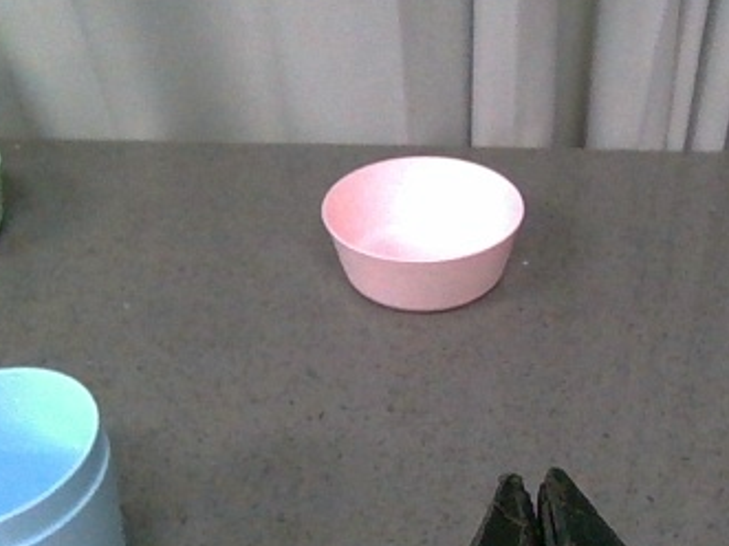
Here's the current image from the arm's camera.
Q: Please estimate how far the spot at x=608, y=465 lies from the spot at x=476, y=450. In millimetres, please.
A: Roughly 64 mm in a straight line.
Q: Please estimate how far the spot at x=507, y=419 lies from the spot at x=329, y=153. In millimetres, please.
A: Roughly 333 mm in a straight line.
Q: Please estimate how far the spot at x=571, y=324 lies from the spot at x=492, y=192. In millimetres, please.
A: Roughly 106 mm in a straight line.
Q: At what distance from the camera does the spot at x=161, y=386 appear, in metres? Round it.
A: Looks like 0.48 m.
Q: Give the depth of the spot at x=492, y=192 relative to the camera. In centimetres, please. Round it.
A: Approximately 56 cm.
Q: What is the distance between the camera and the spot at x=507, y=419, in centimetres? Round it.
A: I'd say 44 cm.
